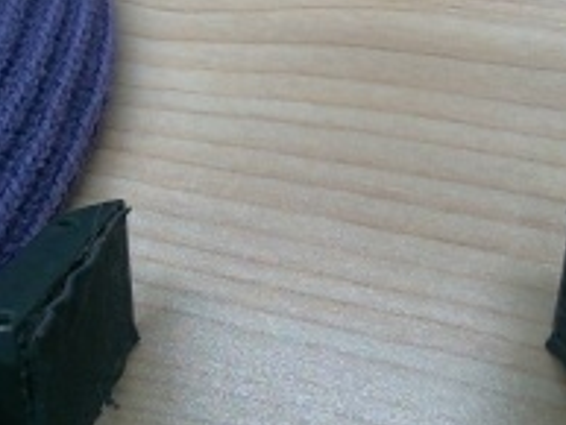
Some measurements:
- est. distance the spot at pixel [497, 168] to the spot at pixel [54, 300] (cm): 8
- the spot at pixel [497, 168] camera depth (cm): 12
- the spot at pixel [280, 180] distance from lens (cm): 12
- viewer distance to the spot at pixel [54, 300] (cm): 7
- range to the spot at pixel [382, 83] (cm): 13
- the spot at pixel [200, 183] observed depth (cm): 12
- depth of the spot at pixel [353, 194] (cm): 12
- depth at the spot at pixel [7, 36] (cm): 12
